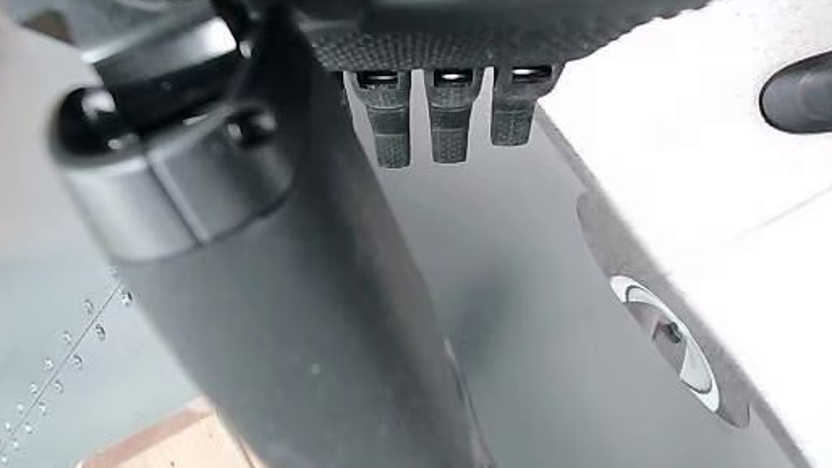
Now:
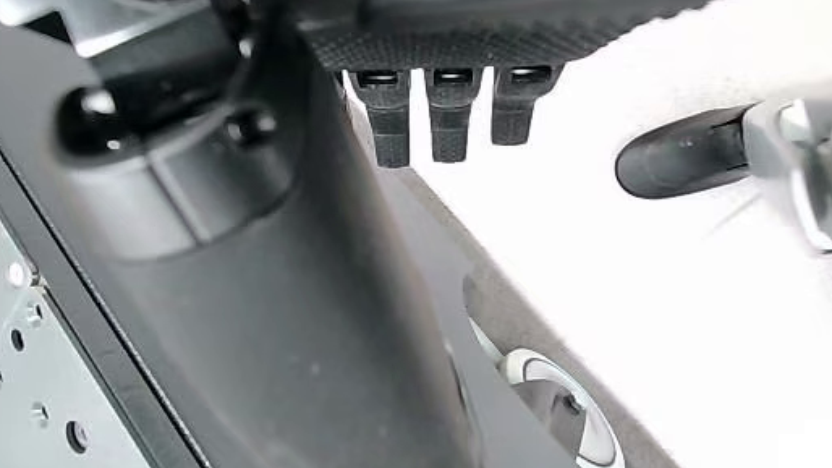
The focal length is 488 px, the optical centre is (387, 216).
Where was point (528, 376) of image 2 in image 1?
[629, 303]
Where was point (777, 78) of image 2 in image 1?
out of view
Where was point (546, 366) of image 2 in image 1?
[646, 295]
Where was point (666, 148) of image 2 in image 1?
[825, 77]
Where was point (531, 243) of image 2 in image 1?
[647, 173]
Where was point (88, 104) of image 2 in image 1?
on the gripper
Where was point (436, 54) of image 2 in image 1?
on the gripper
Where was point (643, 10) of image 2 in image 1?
on the gripper
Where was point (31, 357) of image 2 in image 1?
hidden
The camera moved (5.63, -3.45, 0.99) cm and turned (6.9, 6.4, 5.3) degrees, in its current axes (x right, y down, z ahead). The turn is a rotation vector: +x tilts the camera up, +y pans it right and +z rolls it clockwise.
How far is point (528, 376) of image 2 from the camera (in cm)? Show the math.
In image 1: (629, 303)
Lens distortion: small
Corrected for the turn = (629, 303) rotated by (-6.9, -6.4, -5.3) degrees = (579, 339)
Disparity in x = 579 − 528 = 51 px
Pixels from centre = 579 − 387 = 192 px
Depth = (focal length × move right − pixels from centre × move ahead) / disparity = (488 × 5.63 − 192 × 0.99) / 51 = (2747.44 − 190.08) / 51 = 2557.36 / 51 = 50.1 cm
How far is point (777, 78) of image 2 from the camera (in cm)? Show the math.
In image 1: out of view, so can't triangulate
Estimated depth ≈ 44.8 cm
